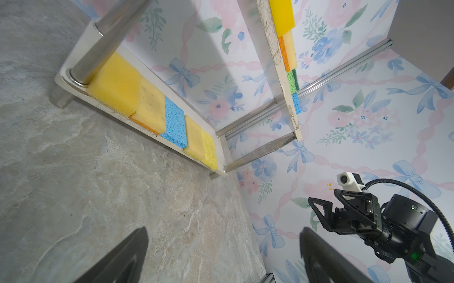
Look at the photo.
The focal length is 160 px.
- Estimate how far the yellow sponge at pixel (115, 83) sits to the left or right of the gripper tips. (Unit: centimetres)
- left: 17.8 centimetres
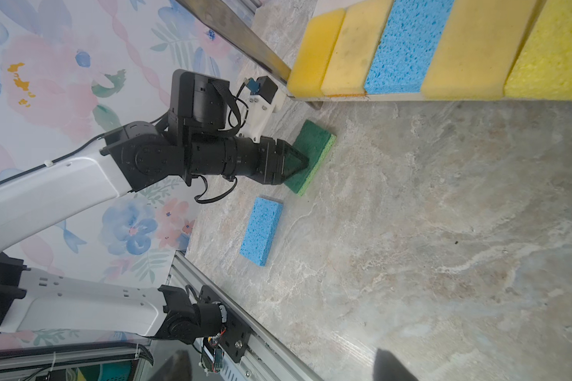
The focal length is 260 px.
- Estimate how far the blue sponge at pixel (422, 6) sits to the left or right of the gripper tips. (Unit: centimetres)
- right: 16.4 centimetres
